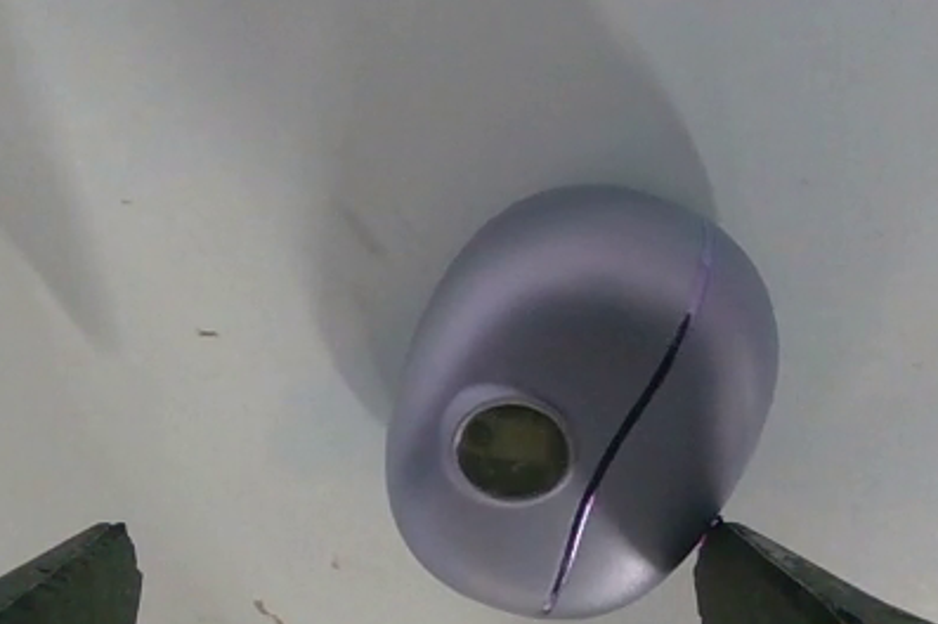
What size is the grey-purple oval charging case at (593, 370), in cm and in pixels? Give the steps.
Real span ≈ 6.0 cm
Edge pixels: (493, 604), (665, 202)
Apparent span = sqrt((665 - 493)^2 + (604 - 202)^2) = 437 px
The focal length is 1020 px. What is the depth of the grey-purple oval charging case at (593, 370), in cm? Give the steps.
Distance = focal length * real span / apparent span = 1020 * 6.0 / 437 = 14.0 cm
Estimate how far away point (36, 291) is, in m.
0.154
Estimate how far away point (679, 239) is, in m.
0.129
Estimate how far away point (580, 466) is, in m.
0.132
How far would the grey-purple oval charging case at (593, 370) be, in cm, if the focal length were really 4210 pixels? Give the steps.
Distance = focal length * real span / apparent span = 4210 * 6.0 / 437 = 57.8 cm
